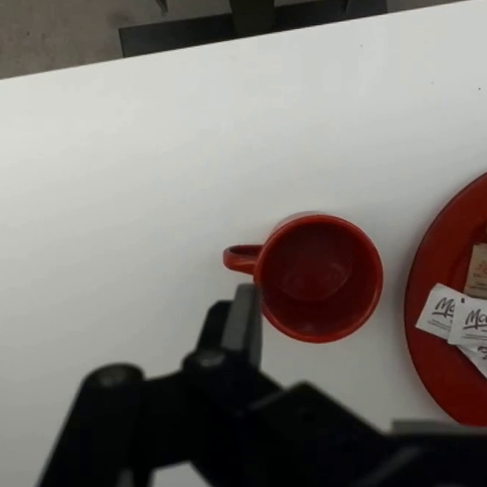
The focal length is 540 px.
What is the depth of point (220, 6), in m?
1.24
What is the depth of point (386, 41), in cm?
44.0
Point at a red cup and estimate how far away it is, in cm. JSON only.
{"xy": [316, 269], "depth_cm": 45.6}
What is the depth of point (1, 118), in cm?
43.8
